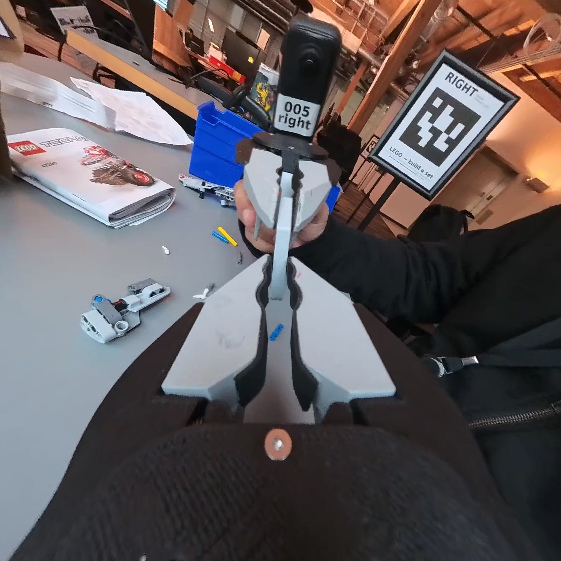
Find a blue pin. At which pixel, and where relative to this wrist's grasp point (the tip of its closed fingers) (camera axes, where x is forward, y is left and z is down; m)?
(276,332), offset (0.075, 0.004, 0.065)

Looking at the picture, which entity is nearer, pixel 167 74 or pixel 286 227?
pixel 286 227

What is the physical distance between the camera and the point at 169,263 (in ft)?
0.774

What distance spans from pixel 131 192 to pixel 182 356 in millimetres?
248

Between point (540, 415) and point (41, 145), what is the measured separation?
0.543 m

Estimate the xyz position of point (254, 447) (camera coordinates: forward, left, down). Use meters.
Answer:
(0.049, 0.005, 0.035)

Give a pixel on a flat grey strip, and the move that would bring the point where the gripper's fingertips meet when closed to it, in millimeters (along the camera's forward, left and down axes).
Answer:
[280, 242], offset (-22, -1, -6)

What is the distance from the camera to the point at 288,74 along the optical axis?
0.197 metres

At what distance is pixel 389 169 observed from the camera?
0.757m

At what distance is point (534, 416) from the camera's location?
0.217m

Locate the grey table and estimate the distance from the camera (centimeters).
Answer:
[45, 273], 16.9 centimeters

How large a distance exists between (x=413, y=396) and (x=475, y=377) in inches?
11.23

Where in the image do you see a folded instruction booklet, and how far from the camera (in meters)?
[88, 176], 0.239 meters

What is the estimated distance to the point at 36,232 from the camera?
189 millimetres

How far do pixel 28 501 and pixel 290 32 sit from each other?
0.308 metres

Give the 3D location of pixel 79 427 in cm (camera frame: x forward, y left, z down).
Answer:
(11.9, 10.2, 7.4)

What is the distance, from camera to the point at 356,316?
0.291 ft

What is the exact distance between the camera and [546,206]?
4002 mm

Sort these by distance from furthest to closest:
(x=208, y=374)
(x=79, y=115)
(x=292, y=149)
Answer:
(x=79, y=115), (x=292, y=149), (x=208, y=374)

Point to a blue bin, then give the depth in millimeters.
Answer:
(221, 152), 401 millimeters

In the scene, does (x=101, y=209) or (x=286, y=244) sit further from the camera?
(x=101, y=209)

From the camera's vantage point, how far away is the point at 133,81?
56.7 centimetres
